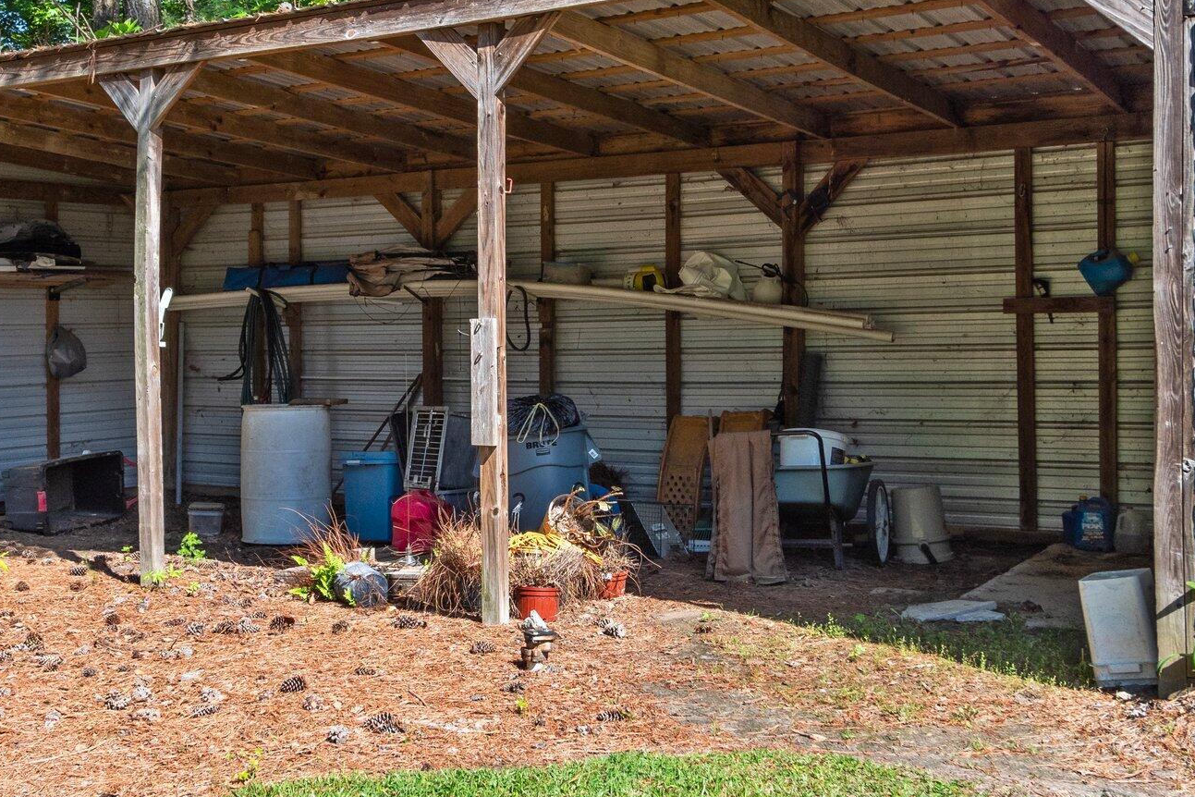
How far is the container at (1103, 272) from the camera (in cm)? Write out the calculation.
Opposite edges: (1087, 283), (1128, 255)
Real size: about 28.2 cm
Size in pixels = sqrt((1128 - 1087)^2 + (283 - 255)^2) = 50 px
Focal length: about 1530 px
Distance from the camera = focal length * real size / size in pixels = 1530 * 28.2 / 50 = 862.9 cm
